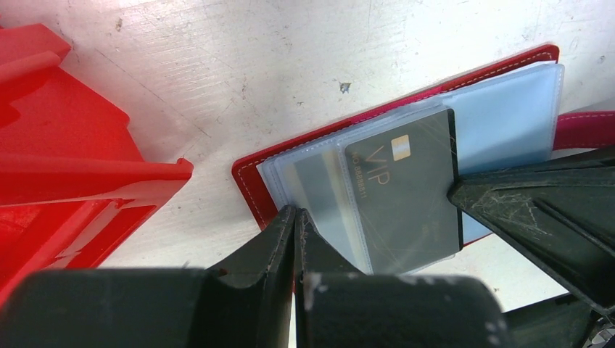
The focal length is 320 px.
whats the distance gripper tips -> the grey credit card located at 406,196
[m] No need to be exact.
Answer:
0.06
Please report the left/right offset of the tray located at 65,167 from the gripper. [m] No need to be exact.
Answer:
left by 0.04
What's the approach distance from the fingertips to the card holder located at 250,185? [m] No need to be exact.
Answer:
0.01
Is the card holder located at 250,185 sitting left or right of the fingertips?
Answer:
left
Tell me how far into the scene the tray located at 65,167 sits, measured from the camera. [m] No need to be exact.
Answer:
0.06
